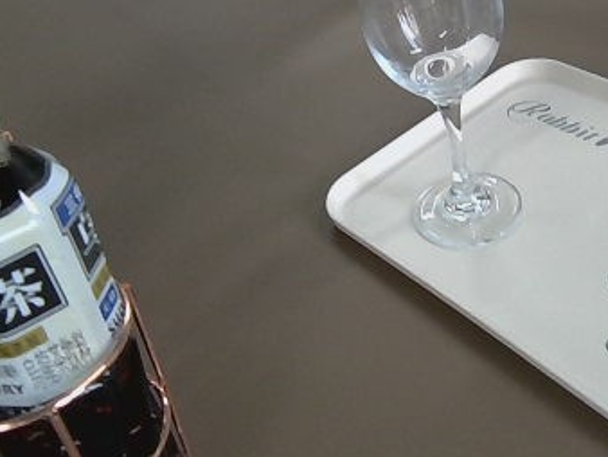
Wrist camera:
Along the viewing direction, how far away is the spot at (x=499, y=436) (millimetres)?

around 408 millimetres

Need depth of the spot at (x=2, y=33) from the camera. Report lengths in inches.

around 36.9 inches

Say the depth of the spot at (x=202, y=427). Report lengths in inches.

around 18.2 inches

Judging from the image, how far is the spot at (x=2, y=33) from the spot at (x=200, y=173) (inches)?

around 16.6 inches

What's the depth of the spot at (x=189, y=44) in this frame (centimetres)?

around 81.1 centimetres

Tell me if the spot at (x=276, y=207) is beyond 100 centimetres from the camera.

nope

